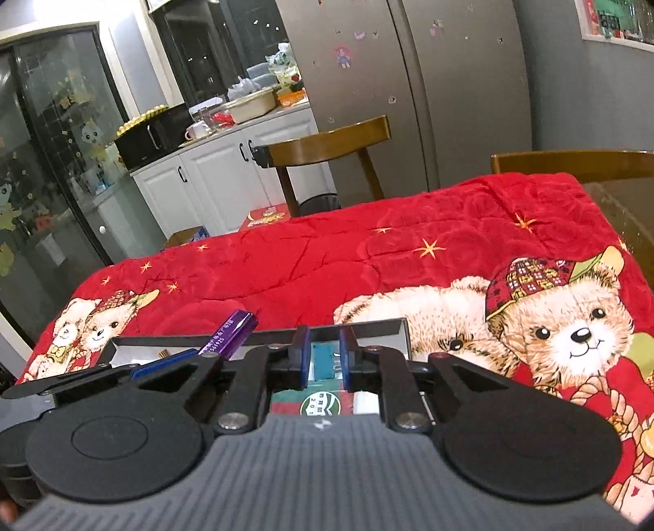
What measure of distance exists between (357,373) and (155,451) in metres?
0.063

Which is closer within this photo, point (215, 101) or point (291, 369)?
point (291, 369)

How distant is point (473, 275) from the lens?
10.10 inches

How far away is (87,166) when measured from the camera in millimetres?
1504

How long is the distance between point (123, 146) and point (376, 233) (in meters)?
2.030

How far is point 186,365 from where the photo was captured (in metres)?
0.080

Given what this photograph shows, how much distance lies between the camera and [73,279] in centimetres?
138.0

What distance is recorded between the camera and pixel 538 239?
0.868ft

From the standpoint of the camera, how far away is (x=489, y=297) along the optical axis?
231mm

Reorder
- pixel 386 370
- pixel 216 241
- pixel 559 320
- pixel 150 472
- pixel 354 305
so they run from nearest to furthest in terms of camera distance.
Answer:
pixel 150 472 < pixel 386 370 < pixel 559 320 < pixel 354 305 < pixel 216 241

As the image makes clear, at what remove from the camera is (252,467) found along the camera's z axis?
1.67 inches

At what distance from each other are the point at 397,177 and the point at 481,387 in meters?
1.258

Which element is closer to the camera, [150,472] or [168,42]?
[150,472]

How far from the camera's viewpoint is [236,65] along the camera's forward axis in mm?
1716

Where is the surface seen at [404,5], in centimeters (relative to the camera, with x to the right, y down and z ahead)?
(29.4, -92.9, 79.4)

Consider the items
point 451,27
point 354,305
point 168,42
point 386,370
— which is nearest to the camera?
point 386,370

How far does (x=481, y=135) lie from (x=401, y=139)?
0.346m

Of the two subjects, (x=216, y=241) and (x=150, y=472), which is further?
(x=216, y=241)

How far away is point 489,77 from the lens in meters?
0.906

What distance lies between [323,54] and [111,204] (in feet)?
5.688

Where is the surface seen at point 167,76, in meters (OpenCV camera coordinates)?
(-1.122, -1.314, 1.687)

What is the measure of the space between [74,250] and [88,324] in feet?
4.976

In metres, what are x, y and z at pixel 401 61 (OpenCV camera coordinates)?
(0.292, -0.740, 0.941)
